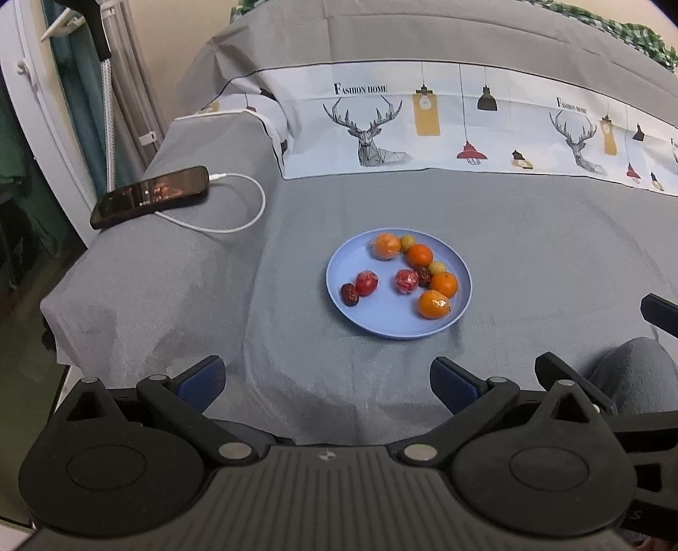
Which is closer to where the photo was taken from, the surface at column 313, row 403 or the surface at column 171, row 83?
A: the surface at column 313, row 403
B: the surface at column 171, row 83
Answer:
A
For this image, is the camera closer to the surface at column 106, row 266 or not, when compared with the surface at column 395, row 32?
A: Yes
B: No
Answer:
A
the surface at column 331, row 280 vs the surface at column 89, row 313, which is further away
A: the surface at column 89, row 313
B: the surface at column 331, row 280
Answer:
B
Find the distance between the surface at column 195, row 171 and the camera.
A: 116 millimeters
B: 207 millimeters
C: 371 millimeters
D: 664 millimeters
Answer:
C
